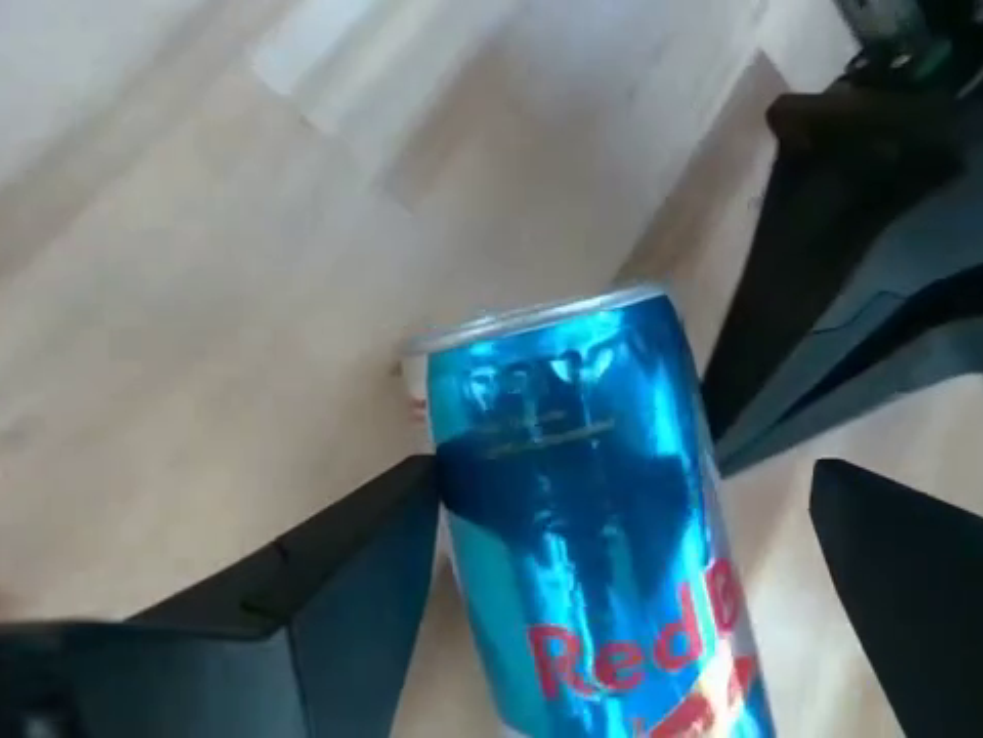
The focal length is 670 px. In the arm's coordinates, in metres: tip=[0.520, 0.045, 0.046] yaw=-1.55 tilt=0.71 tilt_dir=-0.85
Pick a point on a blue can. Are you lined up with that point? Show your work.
Blue can: pixel (570, 429)
Going straight down, the gripper lands at: (643, 484)
Offset right in the picture: about -0.018 m
Offset up in the picture: about 0.009 m
Picture right, in the arm's axes = (cos(yaw), sin(yaw)) = (cos(-1.55), sin(-1.55)) = (0.021, -1.000)
Picture up, in the arm's axes = (-sin(yaw), cos(yaw)) = (1.000, 0.021)
Move = offset right * picture right + offset up * picture up = -0.018 * (0.021, -1.000) + 0.009 * (1.000, 0.021) = (0.009, 0.018) m
New position = tip + move = (0.520, 0.045) + (0.009, 0.018) = (0.529, 0.063) m
Length of the move = sqrt(0.009^2 + 0.018^2) = 0.02012 m
Lined up (within 0.02 m)? 0.02012 >= 0.02, so no
